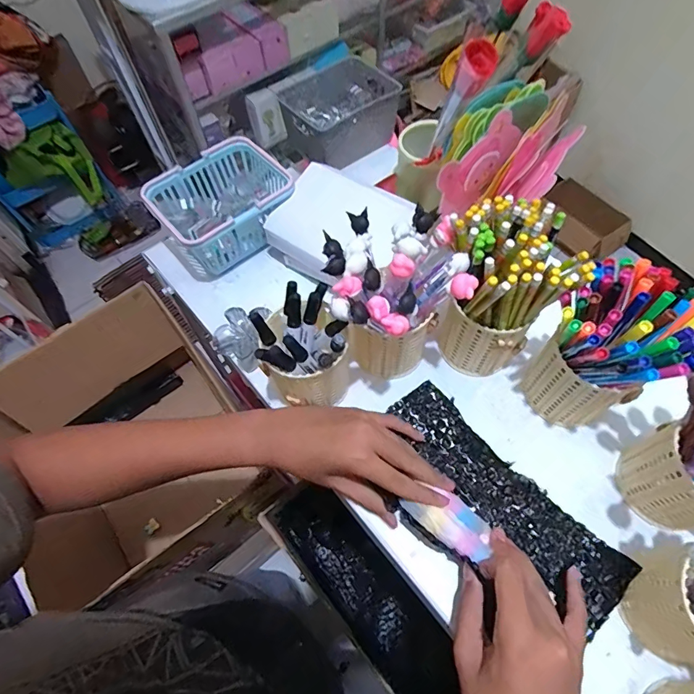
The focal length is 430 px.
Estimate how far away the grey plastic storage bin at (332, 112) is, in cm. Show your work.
Endpoints: (288, 142), (400, 83)
Real size ≈ 17.7 cm
Size in pixels = √((400 − 288)² + (142 − 83)²) = 127 px
Depth = focal length × real size / size in pixels = 430 × 17.7 / 127 = 59.9 cm
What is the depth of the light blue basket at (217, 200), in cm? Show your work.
Endpoints: (172, 250), (292, 176)
Real size ≈ 18.4 cm
Size in pixels = √((292 − 172)² + (250 − 176)²) = 141 px
Depth = focal length × real size / size in pixels = 430 × 18.4 / 141 = 56.1 cm
